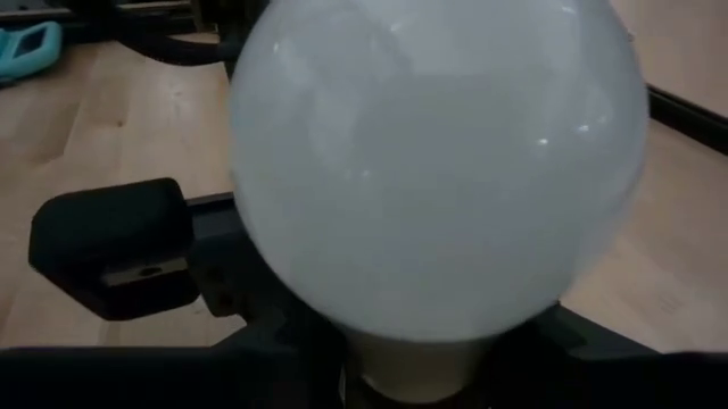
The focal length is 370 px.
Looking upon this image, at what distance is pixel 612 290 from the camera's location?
207 millimetres

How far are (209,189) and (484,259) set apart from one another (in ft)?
0.801

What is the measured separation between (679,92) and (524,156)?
1.582 feet

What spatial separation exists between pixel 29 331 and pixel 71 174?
5.37 inches

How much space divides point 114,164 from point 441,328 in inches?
12.06

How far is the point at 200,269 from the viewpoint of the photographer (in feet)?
0.384

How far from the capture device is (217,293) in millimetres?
127

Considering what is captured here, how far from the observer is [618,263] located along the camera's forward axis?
221 mm

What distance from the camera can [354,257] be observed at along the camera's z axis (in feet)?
0.198

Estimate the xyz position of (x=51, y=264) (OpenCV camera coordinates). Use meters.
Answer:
(-0.088, 0.016, 0.103)

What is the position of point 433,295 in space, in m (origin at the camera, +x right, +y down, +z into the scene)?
(0.011, 0.015, 0.061)

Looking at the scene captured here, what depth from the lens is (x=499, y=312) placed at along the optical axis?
6.3 cm

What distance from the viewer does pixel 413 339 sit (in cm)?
6.4

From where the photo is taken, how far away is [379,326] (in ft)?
0.210

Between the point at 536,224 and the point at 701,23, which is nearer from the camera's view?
the point at 536,224

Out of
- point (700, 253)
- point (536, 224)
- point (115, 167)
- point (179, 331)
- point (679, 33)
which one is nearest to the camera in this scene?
point (536, 224)

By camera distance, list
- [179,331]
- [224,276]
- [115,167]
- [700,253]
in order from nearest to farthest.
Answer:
[224,276] < [179,331] < [700,253] < [115,167]

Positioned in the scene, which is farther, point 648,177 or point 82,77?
point 82,77

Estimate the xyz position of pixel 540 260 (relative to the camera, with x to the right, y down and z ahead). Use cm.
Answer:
(2.8, 0.9, 5.9)

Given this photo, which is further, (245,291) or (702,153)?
(702,153)

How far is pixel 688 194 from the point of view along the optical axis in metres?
0.270

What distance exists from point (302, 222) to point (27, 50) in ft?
1.704

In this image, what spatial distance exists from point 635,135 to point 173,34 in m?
0.584
